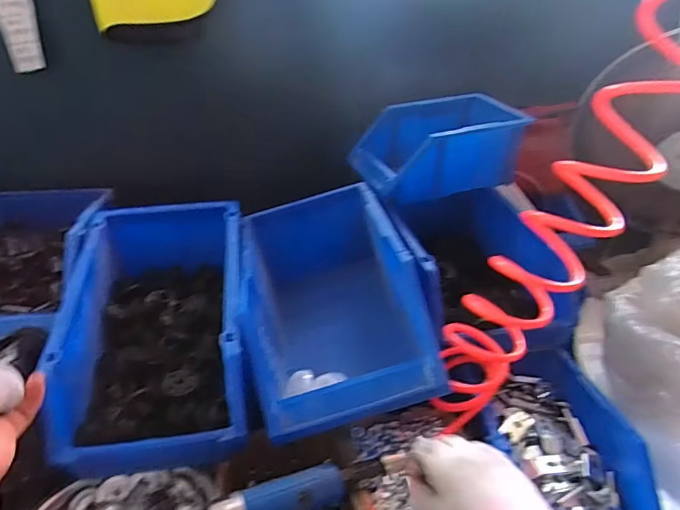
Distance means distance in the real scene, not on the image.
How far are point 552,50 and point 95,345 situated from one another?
115.3 cm

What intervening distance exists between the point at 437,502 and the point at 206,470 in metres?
0.269

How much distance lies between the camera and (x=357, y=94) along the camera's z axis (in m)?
1.406

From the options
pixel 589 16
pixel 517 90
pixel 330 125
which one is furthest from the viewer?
pixel 330 125

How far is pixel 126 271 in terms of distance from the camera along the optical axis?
0.685 meters

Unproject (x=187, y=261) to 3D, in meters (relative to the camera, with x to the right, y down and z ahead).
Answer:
(-0.225, 0.009, 0.717)

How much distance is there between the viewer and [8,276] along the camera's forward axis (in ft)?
2.215

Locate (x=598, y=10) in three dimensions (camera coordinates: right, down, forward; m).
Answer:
(0.559, -0.530, 1.088)

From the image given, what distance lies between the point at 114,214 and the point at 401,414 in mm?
476

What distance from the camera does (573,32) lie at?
1.128 metres

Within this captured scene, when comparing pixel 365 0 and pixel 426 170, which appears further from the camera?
pixel 365 0

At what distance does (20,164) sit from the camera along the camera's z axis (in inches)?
33.08

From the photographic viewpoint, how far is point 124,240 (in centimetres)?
68.7

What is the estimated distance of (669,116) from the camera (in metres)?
1.064

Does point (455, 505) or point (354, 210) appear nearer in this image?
point (455, 505)

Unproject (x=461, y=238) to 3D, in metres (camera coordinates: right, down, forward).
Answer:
(0.202, -0.027, 0.832)

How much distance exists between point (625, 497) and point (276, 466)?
14.40 inches

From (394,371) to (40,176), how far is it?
2.385 feet

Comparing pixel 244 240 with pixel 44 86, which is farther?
pixel 44 86

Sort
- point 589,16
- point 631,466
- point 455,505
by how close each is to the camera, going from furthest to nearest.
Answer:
point 589,16, point 631,466, point 455,505

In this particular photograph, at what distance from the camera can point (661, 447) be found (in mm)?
550

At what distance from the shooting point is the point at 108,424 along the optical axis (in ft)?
1.661

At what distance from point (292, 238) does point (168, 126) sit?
37.9cm
